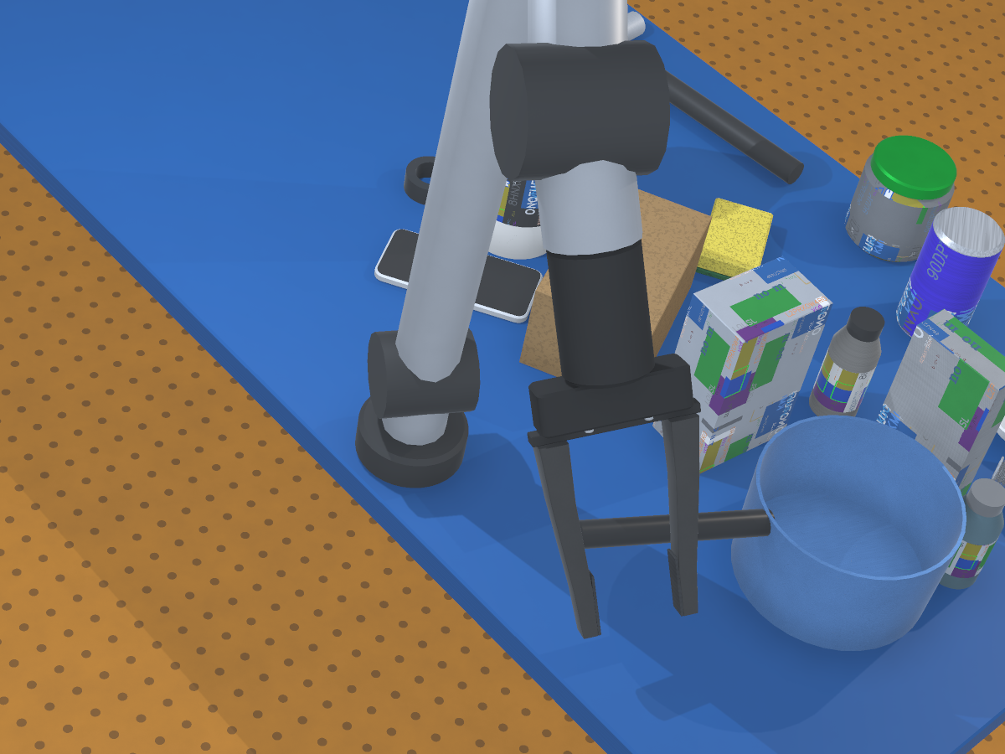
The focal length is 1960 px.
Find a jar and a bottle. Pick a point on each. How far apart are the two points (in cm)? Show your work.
Jar: pixel (899, 197), depth ~ 183.8 cm
Bottle: pixel (848, 364), depth ~ 167.8 cm
Gap in the image plane ~ 17.6 cm
Depth gap = 183.8 - 167.8 = 16.0 cm
Distance = sqrt(gap in the image plane**2 + depth gap**2) = sqrt(17.6**2 + 16.0**2) = 23.8 cm
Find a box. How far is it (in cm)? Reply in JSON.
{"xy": [948, 395], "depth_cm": 159.0}
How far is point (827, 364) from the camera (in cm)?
169.7
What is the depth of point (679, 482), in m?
1.082
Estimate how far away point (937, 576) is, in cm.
152.0
